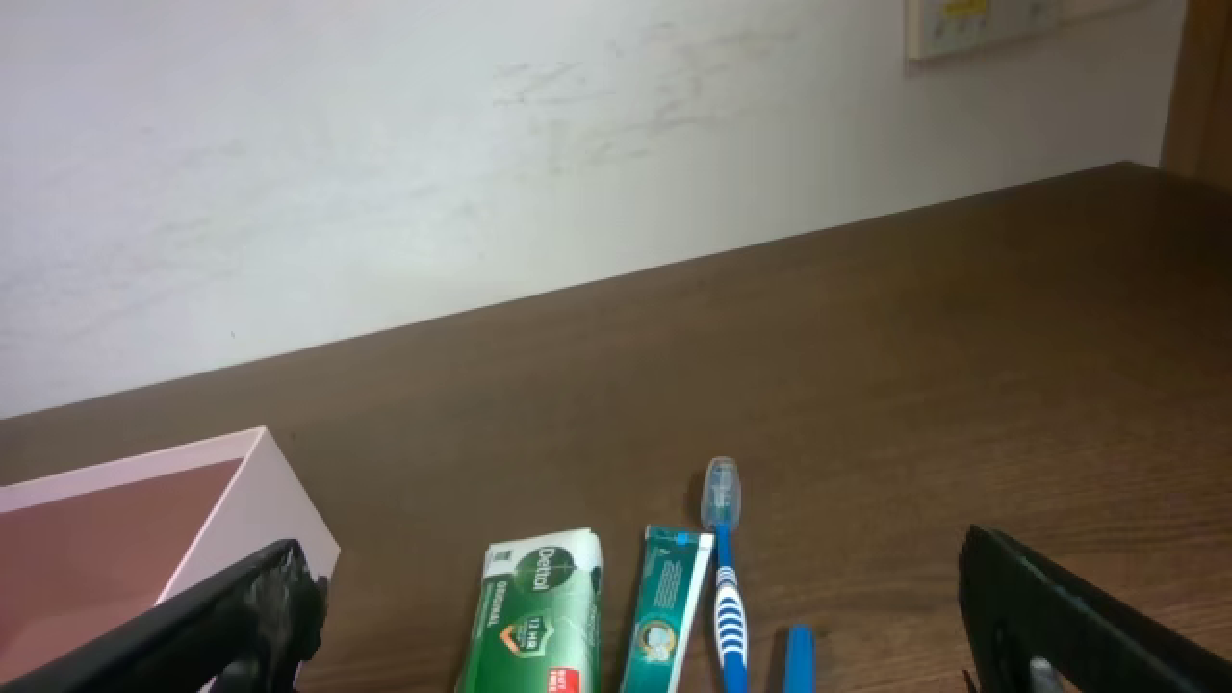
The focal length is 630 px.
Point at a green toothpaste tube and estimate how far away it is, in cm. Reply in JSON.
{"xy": [674, 564], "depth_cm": 29.0}
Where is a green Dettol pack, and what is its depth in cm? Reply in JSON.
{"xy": [532, 655], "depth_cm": 24.2}
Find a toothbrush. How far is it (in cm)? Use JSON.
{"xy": [720, 497], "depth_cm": 31.0}
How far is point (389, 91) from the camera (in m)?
0.53
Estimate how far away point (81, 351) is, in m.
0.62
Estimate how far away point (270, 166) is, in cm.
55.3
